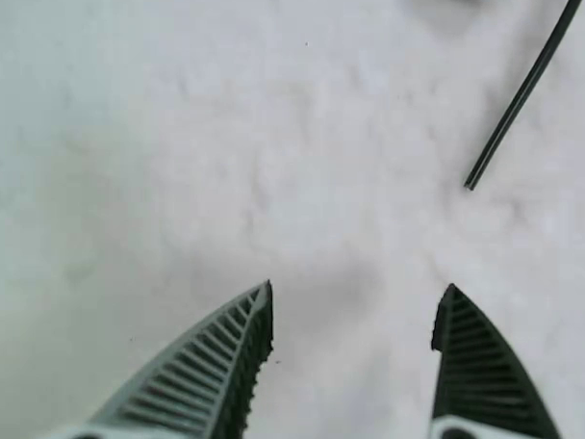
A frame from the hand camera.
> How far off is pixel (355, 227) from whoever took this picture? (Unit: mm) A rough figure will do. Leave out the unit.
157
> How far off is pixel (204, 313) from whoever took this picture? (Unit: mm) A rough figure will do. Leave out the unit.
165
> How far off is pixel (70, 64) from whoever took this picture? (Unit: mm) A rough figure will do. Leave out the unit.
189
